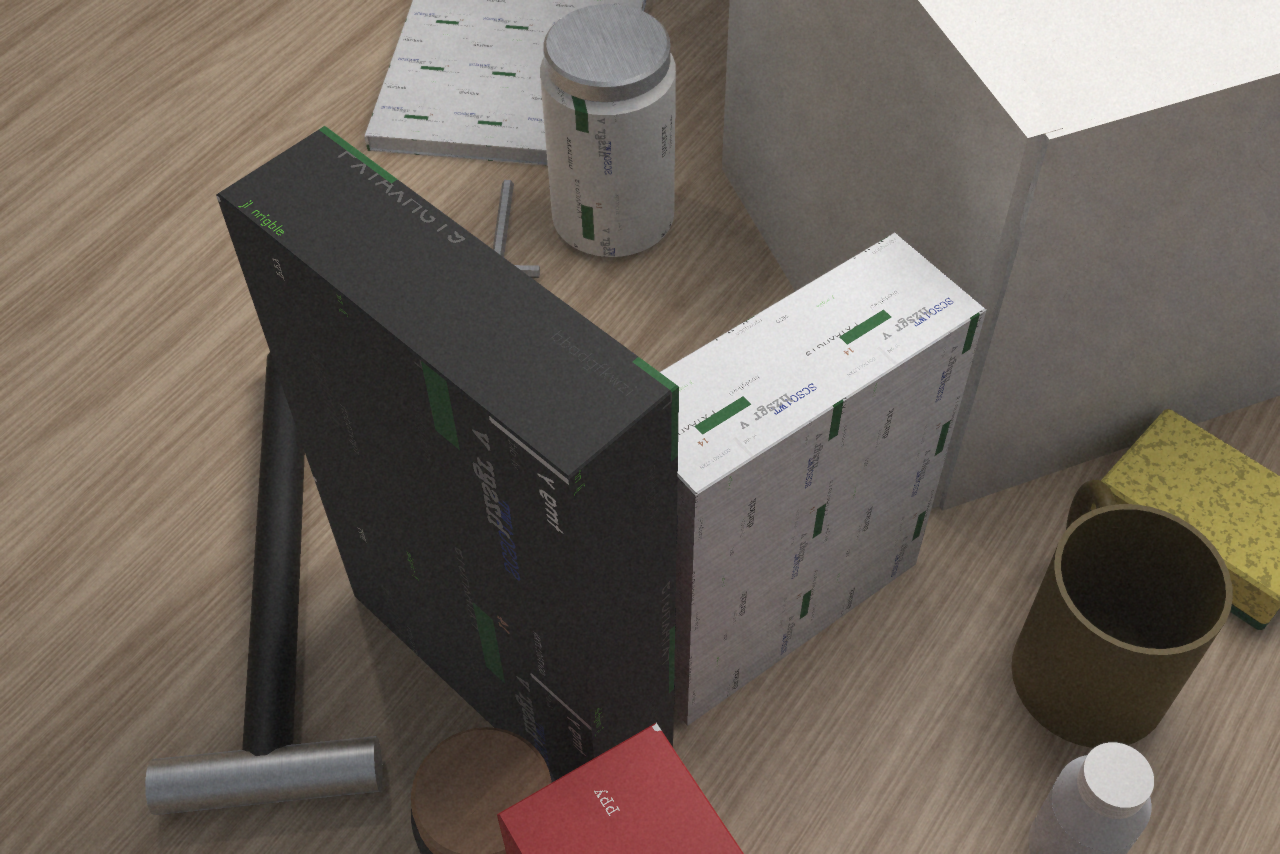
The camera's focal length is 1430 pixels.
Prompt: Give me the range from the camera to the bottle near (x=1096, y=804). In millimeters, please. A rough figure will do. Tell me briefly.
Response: Approximately 623 millimetres.

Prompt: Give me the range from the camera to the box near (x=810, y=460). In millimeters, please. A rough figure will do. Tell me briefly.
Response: Approximately 608 millimetres.

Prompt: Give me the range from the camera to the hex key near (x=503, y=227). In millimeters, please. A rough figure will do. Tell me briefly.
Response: Approximately 936 millimetres.

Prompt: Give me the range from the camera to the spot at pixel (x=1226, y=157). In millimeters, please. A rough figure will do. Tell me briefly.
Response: Approximately 643 millimetres.

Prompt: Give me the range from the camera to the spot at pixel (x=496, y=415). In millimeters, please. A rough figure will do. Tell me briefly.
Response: Approximately 473 millimetres.

